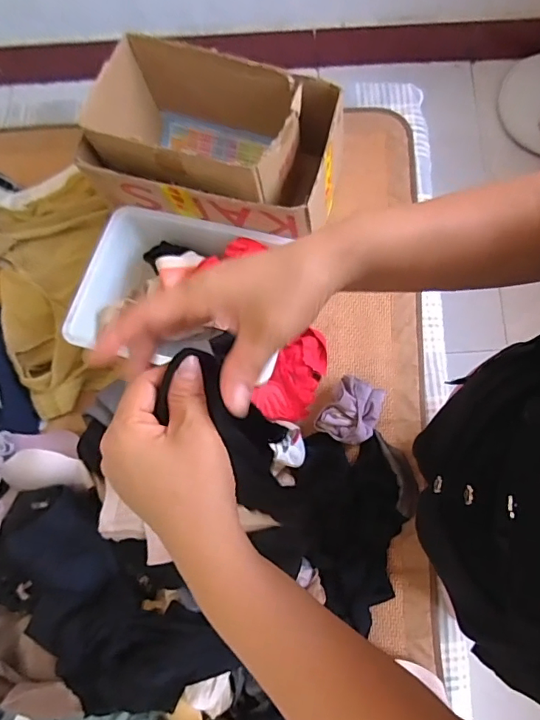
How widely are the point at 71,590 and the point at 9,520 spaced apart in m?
0.211

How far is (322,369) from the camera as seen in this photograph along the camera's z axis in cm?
90.7

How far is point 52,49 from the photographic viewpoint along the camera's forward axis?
1.706 m

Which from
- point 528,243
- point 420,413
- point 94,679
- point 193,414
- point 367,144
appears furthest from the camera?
point 367,144

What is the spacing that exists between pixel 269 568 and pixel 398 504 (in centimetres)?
53.9

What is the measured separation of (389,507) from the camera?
0.771m

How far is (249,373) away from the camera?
0.297 metres

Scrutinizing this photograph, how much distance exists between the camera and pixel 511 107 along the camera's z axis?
5.043 feet

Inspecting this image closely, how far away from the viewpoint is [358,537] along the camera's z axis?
2.634 feet

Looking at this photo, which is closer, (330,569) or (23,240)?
(330,569)

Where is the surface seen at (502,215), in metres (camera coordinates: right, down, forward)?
(0.172, -0.100, 0.334)

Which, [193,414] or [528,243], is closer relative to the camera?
[193,414]

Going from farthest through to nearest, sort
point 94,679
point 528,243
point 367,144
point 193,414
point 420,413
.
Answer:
point 367,144, point 420,413, point 94,679, point 528,243, point 193,414

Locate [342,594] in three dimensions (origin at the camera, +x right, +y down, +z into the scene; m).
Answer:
(0.132, 0.397, 0.759)

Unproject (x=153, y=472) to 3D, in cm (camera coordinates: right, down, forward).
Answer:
(-5.8, 6.6, 28.0)

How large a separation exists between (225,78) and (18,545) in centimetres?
82.8

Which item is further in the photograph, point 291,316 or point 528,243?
point 528,243

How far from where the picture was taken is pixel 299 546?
2.414ft

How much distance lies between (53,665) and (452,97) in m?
1.789

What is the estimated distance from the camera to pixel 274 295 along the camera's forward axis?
0.966 feet

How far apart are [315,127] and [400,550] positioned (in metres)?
0.793

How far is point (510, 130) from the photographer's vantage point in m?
1.573

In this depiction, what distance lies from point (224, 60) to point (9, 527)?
2.806ft
